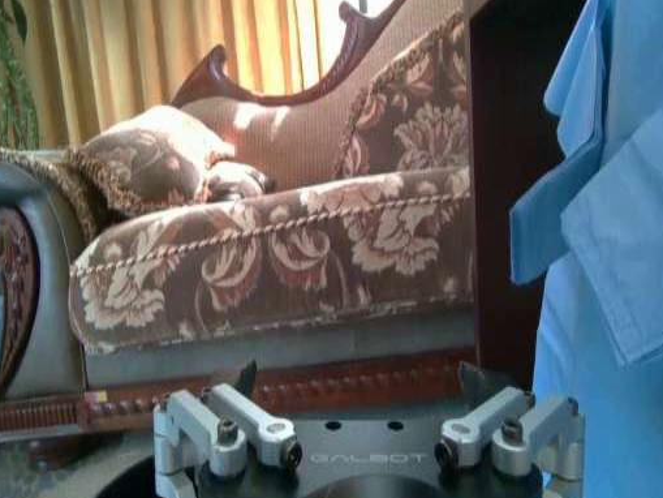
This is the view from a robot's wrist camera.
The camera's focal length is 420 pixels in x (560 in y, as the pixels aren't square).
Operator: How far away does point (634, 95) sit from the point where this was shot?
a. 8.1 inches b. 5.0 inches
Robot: a
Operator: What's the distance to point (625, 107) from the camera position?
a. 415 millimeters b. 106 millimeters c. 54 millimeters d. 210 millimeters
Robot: d
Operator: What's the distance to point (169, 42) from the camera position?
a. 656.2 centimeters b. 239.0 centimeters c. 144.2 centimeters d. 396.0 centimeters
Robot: b
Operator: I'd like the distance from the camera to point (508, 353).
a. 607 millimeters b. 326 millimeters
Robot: a
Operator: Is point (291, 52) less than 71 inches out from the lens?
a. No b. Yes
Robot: a
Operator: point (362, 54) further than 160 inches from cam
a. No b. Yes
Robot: a
